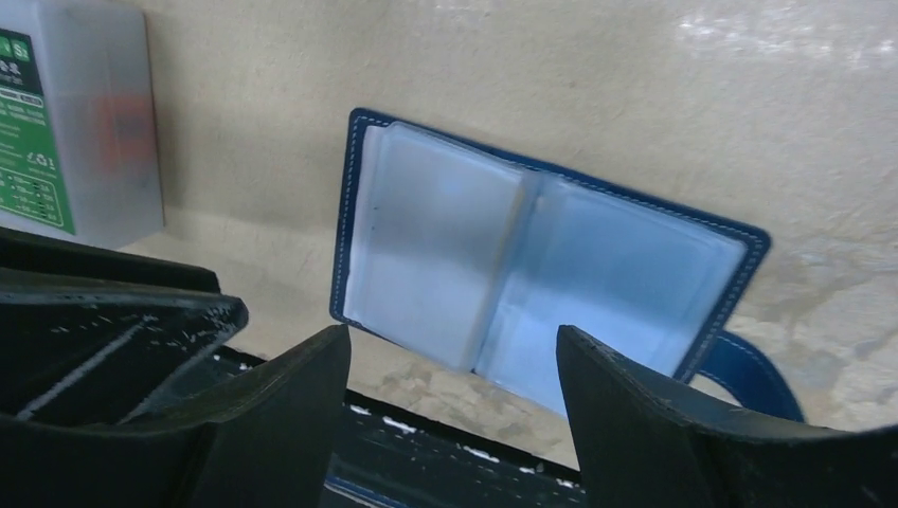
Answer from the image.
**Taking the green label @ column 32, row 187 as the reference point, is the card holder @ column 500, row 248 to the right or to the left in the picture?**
right

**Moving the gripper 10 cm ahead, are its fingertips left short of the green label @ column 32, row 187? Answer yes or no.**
no

